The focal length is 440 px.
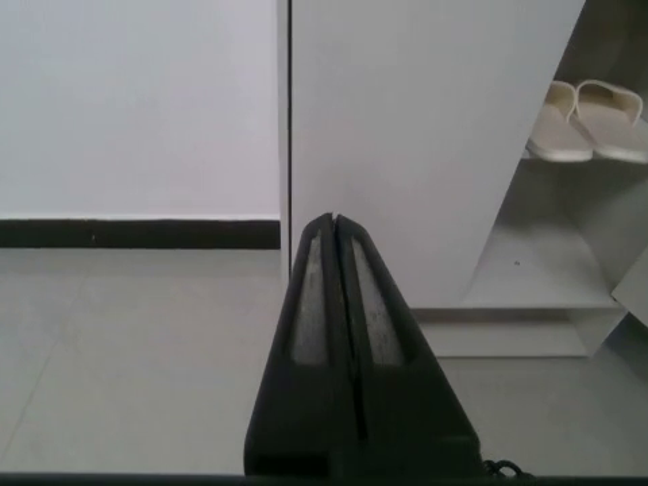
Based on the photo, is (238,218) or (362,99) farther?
(238,218)

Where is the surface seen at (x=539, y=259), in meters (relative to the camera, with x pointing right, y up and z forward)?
(0.284, -0.022, 0.597)

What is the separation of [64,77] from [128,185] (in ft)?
0.56

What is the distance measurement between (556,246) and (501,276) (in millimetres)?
103

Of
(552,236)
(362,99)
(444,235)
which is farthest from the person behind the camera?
(552,236)

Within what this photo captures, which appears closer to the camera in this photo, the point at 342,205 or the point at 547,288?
the point at 342,205

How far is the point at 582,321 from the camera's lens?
0.63 m

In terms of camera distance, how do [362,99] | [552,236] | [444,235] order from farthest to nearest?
[552,236]
[444,235]
[362,99]

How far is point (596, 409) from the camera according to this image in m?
0.59

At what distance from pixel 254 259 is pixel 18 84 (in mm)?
413

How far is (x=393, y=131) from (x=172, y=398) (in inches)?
16.94

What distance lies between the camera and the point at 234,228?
0.72 metres

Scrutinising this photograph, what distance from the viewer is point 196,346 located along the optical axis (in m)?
0.61

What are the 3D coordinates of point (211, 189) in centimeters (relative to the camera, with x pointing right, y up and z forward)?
(-17.8, 8.4, 67.5)

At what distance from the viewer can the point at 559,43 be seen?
1.123 feet

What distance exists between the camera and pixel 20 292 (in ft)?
2.13

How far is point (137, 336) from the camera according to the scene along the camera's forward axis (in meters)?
0.61

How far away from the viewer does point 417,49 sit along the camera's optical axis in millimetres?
338

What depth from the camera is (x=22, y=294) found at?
64.9 centimetres

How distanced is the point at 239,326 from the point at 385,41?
0.45 meters

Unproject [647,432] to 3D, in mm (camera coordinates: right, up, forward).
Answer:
(414, -244, 577)

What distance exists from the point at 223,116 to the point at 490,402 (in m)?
0.53
